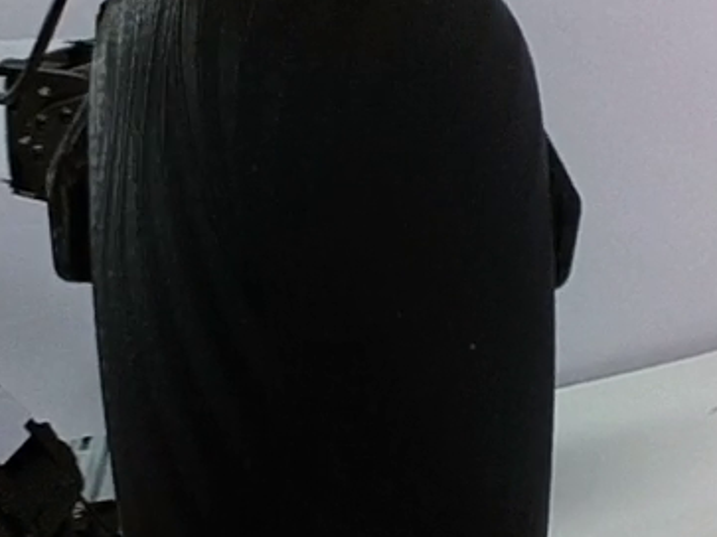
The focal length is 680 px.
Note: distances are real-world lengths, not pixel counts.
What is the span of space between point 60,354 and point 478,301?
2.087 feet

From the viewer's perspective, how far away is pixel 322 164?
0.070m

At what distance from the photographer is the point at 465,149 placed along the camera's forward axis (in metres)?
0.075

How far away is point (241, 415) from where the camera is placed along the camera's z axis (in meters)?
0.069

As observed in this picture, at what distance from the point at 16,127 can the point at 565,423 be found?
1.722 feet

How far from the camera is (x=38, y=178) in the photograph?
255mm

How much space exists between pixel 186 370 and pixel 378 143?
31 mm

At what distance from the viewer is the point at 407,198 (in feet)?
0.238

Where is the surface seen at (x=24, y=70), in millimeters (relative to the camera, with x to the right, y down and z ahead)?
(-136, -82, 248)

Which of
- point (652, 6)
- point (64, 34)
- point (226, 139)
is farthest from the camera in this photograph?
point (652, 6)

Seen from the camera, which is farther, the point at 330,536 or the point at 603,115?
the point at 603,115

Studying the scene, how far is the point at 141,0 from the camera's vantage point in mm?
71

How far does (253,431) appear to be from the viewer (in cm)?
6.9

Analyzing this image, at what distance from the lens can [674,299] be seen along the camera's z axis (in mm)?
660

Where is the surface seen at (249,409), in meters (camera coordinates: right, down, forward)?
(-0.011, 0.015, 0.069)

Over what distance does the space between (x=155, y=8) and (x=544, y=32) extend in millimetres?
535

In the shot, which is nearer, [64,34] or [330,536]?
[330,536]

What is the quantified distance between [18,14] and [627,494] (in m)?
0.636

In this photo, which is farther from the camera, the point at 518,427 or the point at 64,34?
the point at 64,34

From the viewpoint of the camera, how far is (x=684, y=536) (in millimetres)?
448

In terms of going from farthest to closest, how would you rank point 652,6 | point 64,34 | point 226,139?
point 652,6 → point 64,34 → point 226,139

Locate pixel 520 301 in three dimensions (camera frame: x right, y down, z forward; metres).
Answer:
(0.019, 0.004, 0.078)
